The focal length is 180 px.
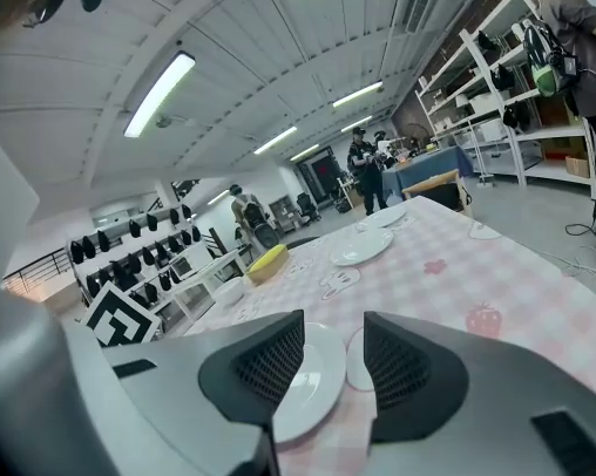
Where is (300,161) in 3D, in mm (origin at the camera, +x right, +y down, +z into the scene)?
(44, -2508, 5505)

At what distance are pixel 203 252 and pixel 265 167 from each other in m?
4.078

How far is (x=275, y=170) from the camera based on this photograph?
17.182 ft

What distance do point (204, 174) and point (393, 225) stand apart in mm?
5034

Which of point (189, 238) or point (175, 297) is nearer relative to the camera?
point (175, 297)

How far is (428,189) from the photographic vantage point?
94.2cm

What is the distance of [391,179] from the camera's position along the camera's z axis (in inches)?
56.27

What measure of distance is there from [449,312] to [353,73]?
4558 millimetres

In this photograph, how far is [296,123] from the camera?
438.1 cm

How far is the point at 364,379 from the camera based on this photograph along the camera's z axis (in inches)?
5.35

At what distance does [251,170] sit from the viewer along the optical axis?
5.392 meters

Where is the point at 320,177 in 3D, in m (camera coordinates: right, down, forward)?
(0.713, -1.969, 5.527)

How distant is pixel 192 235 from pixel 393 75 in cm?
594.2

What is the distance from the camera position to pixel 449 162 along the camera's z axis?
102.8cm

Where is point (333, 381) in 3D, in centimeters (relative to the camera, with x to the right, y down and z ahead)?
(2.9, 14.2, 14.7)

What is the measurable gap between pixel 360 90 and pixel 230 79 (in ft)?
8.907

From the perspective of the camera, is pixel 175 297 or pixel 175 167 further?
pixel 175 167

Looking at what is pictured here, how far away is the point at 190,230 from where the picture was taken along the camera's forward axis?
299.7 centimetres

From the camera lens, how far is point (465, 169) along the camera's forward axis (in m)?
0.988

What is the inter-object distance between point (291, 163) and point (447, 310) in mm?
6092

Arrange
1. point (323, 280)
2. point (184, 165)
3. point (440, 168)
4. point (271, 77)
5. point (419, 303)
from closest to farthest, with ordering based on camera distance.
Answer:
point (419, 303), point (323, 280), point (440, 168), point (271, 77), point (184, 165)

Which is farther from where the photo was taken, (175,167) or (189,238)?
(175,167)

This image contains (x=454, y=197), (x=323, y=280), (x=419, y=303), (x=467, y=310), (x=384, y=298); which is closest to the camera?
(x=467, y=310)
